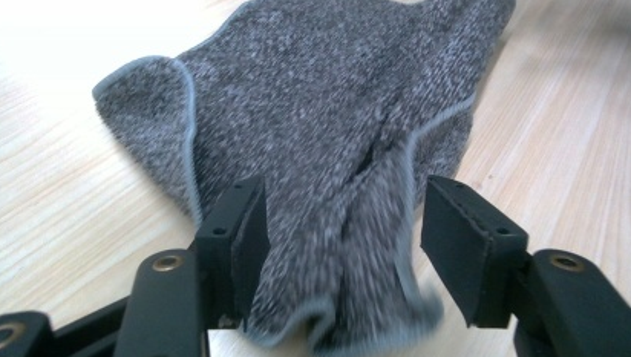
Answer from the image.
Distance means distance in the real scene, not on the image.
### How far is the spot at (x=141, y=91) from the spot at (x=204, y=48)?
About 2.6 inches

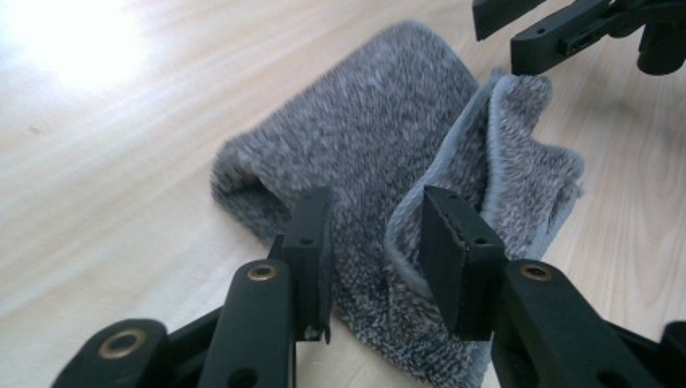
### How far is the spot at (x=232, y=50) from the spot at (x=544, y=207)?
About 6.8 inches

